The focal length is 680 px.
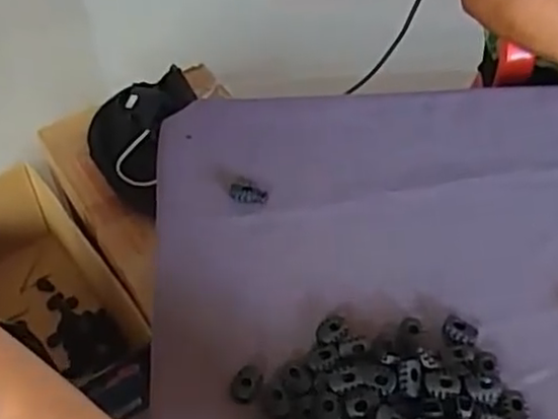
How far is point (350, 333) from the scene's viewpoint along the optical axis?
448 millimetres

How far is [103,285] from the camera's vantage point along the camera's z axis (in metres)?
1.056

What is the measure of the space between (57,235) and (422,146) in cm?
73.5

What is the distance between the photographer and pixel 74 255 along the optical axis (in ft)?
3.582

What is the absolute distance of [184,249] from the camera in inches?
19.63

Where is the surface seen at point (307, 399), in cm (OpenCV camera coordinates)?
(1.7, 11.5, 41.7)

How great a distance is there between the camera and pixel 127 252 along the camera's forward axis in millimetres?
887

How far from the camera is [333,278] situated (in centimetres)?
48.9

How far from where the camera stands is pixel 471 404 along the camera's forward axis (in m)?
0.411

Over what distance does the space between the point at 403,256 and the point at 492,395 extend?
119 millimetres

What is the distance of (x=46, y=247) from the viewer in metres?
1.133

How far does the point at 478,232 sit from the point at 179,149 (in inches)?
9.60

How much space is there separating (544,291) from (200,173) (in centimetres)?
26.7

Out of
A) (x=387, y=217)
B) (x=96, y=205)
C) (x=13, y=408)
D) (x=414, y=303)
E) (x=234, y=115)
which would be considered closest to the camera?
(x=13, y=408)

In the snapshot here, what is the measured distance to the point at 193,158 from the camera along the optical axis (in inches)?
21.73

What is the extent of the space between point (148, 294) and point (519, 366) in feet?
1.722

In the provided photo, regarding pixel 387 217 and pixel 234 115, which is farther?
pixel 234 115

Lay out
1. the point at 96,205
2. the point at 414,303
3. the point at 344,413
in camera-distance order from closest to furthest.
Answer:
the point at 344,413 < the point at 414,303 < the point at 96,205

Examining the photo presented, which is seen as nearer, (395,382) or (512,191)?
(395,382)

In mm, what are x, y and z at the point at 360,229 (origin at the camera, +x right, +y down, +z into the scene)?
(61, 15, 519)

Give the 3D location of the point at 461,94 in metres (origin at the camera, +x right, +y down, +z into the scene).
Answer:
(0.162, -0.102, 0.610)

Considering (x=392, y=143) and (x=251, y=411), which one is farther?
(x=392, y=143)

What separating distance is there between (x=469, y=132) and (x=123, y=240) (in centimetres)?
49.4
